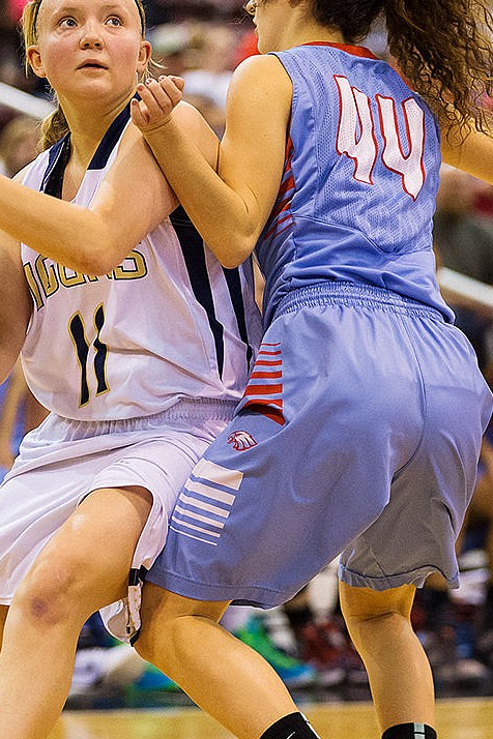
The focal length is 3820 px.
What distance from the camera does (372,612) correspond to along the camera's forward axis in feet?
21.3

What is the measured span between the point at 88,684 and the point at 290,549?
295 inches

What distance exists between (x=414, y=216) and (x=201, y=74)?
1504cm

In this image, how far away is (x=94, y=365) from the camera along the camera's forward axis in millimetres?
6263

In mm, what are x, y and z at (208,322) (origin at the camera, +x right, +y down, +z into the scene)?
(-62, -78, 6282)

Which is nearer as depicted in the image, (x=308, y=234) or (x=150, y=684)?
(x=308, y=234)

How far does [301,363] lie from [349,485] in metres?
0.21

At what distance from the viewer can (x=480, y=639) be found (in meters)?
14.4

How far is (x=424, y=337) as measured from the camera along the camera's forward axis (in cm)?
594

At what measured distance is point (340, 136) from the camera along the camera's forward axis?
19.8 feet

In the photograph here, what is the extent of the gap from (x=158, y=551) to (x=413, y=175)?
783 mm

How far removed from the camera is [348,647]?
13.9 m

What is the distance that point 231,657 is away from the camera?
18.9 ft

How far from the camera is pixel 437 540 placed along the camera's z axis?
6089mm

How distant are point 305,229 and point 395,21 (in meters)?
0.49

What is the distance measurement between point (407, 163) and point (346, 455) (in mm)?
675

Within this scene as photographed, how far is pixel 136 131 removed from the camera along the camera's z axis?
608 cm

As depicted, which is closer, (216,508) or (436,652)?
(216,508)

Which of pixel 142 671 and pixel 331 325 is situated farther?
pixel 142 671

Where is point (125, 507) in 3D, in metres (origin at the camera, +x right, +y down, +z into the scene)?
(-0.18, 0.21, 5.79)

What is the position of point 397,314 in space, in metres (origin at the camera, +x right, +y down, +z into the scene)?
(0.23, -0.09, 5.94)
